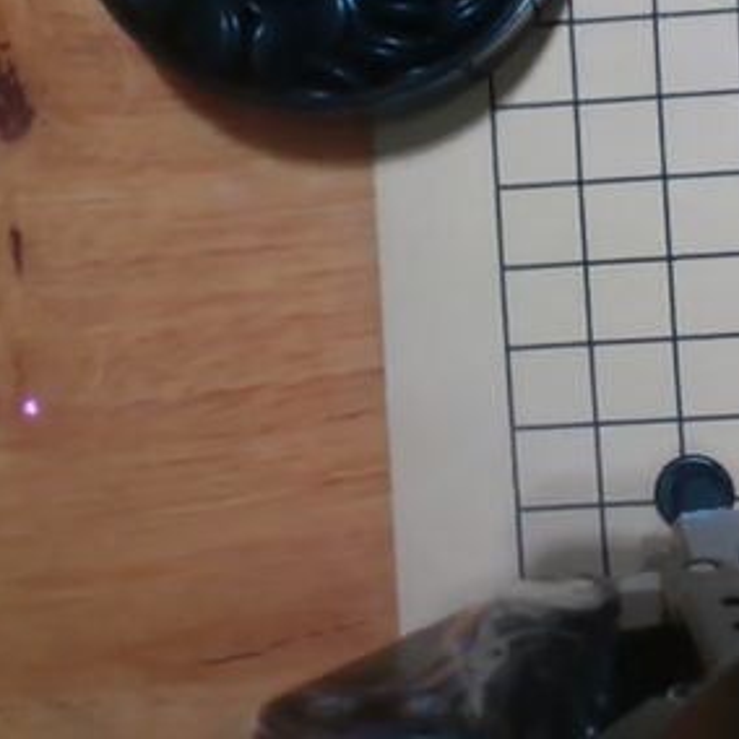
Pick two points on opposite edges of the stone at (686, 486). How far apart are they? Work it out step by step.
Physical span ≈ 2.2 cm
Edges: (654, 495), (730, 475)
Apparent span = √((730 − 654)² + (495 − 475)²) = 79 px
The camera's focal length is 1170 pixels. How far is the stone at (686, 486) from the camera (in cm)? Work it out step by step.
Distance from the camera = focal length × physical span / apparent span = 1170 × 2.2 / 79 = 32.6 cm
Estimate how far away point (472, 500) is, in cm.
33.2
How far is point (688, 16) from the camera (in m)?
0.329
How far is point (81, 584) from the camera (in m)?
0.336
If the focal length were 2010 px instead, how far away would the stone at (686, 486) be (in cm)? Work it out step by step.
Distance from the camera = focal length × physical span / apparent span = 2010 × 2.2 / 79 = 56.0 cm
